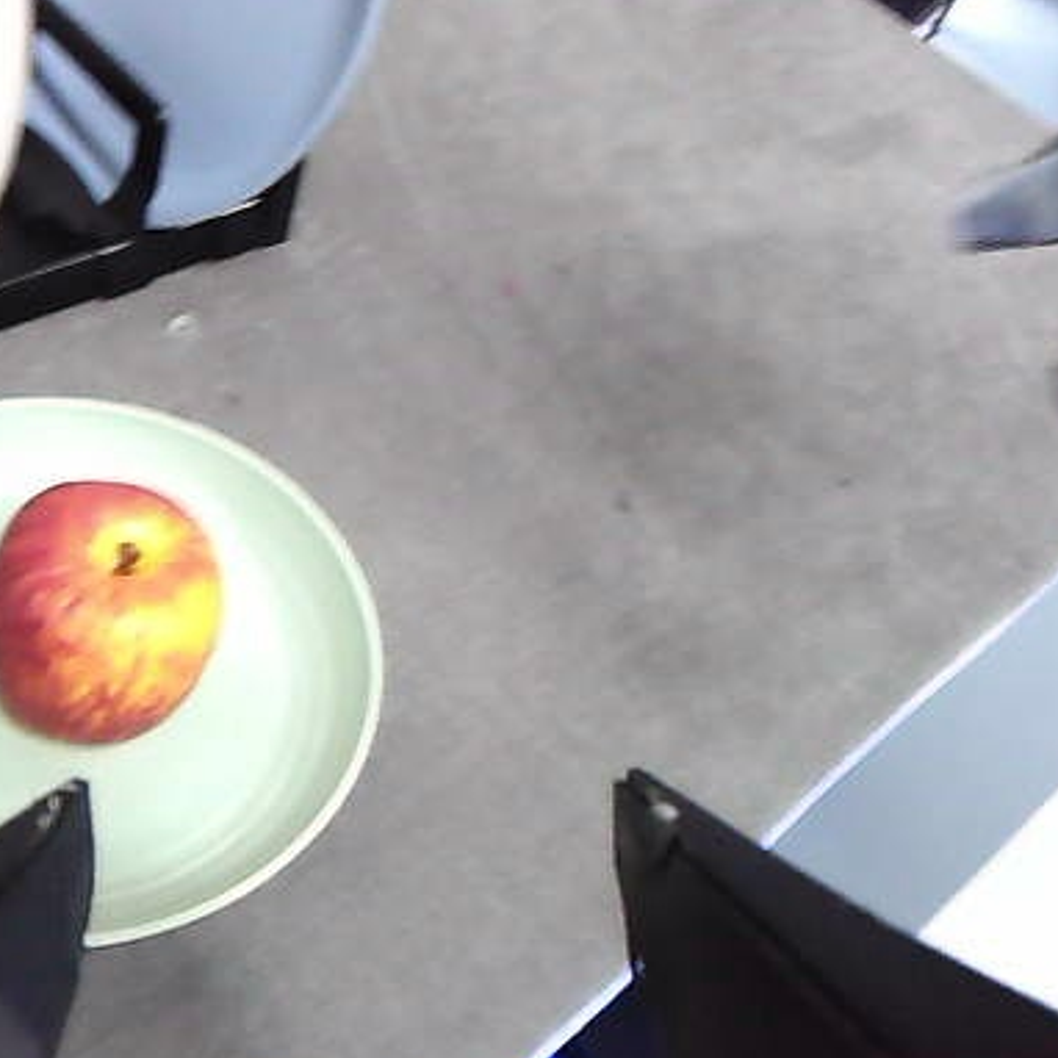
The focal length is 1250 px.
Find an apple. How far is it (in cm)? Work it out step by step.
Location: (103, 596)
Edges: (102, 483), (102, 740)
Apparent span = 740 - 483 = 257 px
True span ≈ 7.7 cm
Distance from the camera = focal length × true span / apparent span = 1250 × 7.7 / 257 = 37.5 cm
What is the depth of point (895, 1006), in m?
0.09
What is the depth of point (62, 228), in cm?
51.5
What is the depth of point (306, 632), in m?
0.43
